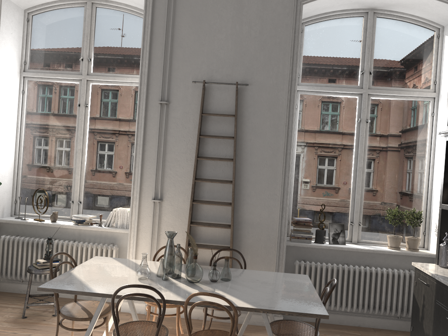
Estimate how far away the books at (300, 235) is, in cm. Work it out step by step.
Endpoints: (291, 233), (312, 235)
Physical size: about 27.0 cm
Size in pixels = sqrt((312 - 291)^2 + (235 - 233)^2) = 21 px
Focal length: about 390 px
Depth = focal length * physical size / size in pixels = 390 * 27.0 / 21 = 501.4 cm
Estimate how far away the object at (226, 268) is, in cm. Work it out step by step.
Endpoints: (225, 256), (225, 281)
Physical size: about 22.8 cm
Size in pixels = 281 - 256 = 25 px
Depth = focal length * physical size / size in pixels = 390 * 22.8 / 25 = 355.7 cm
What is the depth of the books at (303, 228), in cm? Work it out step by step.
Endpoints: (293, 228), (312, 228)
Physical size: about 23.5 cm
Size in pixels = 312 - 293 = 19 px
Depth = focal length * physical size / size in pixels = 390 * 23.5 / 19 = 482.4 cm
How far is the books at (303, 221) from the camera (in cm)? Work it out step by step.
Endpoints: (292, 221), (312, 221)
Physical size: about 24.2 cm
Size in pixels = 312 - 292 = 20 px
Depth = focal length * physical size / size in pixels = 390 * 24.2 / 20 = 471.9 cm
